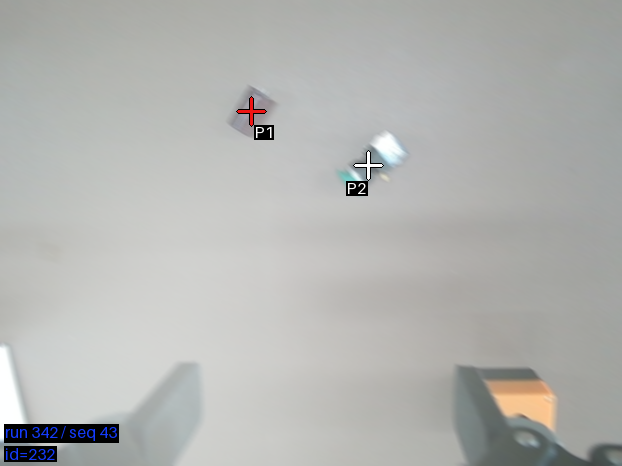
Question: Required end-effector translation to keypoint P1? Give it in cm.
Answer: left by 10.9, then up by 14.1, then forward by 34.6

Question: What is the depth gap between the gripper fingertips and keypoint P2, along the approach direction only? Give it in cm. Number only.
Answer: 34.5

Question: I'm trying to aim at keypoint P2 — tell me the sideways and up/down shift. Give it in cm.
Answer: right by 2.4, then up by 8.1

